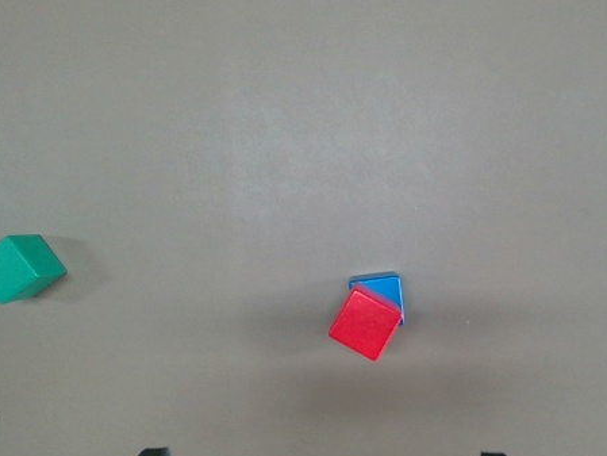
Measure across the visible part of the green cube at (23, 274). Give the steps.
Physical size ≈ 6.0 cm
Opposite edges: (0, 242), (37, 294)
Size in the image = √((37 − 0)² + (294 − 242)²) = 64 px
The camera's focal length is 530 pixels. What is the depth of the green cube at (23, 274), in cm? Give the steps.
Distance from the camera = focal length × physical size ÷ size in the image = 530 × 6.0 ÷ 64 = 49.7 cm
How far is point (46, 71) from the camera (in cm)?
53.0
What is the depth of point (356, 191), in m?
0.544
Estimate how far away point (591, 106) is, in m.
0.538
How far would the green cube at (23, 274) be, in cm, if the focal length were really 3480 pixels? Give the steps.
Distance from the camera = focal length × physical size ÷ size in the image = 3480 × 6.0 ÷ 64 = 326.2 cm
